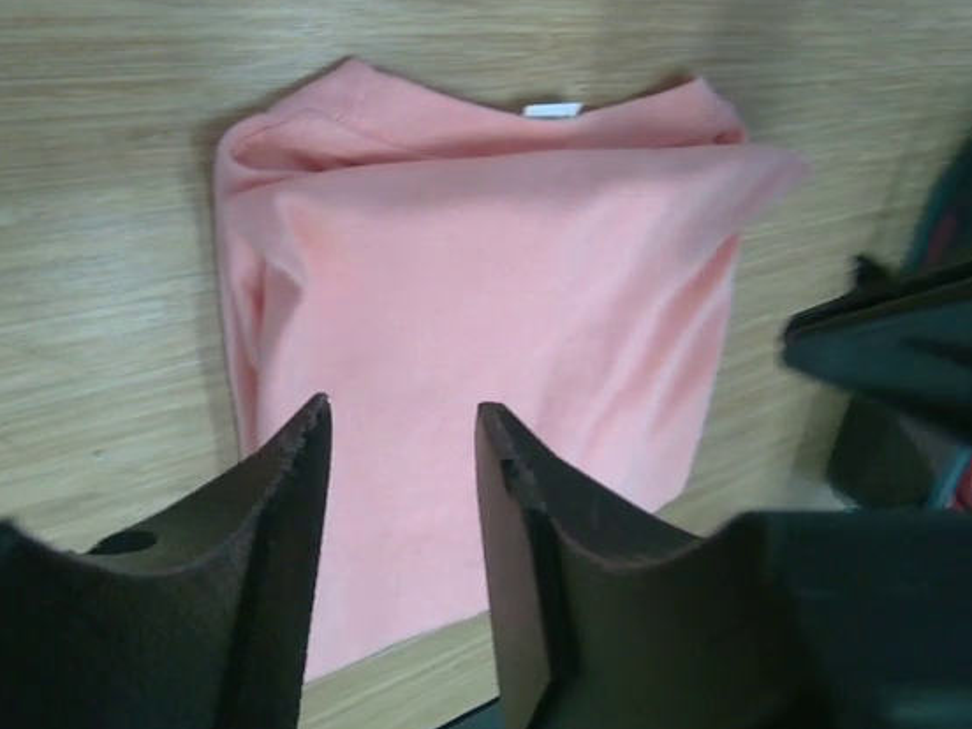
- Tell me the gap between the fingertips and the pink cloth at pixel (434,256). Give it in millimeters. Leave out the unit.
= 91
